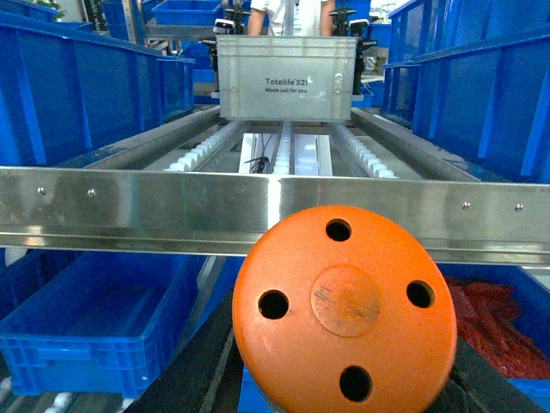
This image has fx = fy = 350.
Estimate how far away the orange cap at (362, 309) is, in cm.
6.8
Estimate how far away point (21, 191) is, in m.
0.371
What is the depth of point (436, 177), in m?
0.490
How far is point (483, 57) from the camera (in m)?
0.487
